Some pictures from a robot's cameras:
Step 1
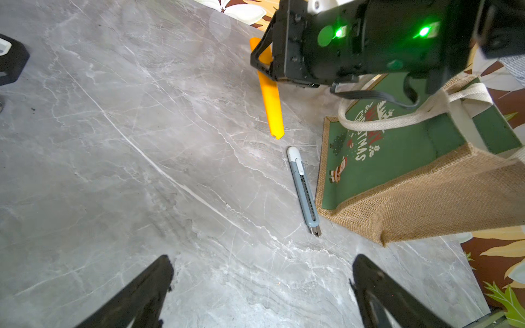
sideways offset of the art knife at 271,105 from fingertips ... 0.014 m right
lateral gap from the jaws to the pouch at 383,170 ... 0.173 m right
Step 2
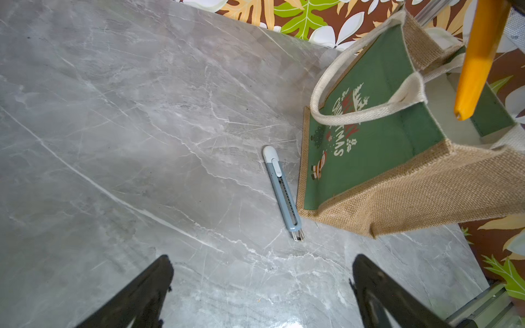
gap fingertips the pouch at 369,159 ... 0.189 m
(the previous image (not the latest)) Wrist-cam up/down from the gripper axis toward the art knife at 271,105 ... up
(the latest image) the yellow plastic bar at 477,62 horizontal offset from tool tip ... 0.174 m right
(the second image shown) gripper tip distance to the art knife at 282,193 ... 0.227 m
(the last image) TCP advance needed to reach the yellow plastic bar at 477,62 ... 0.104 m
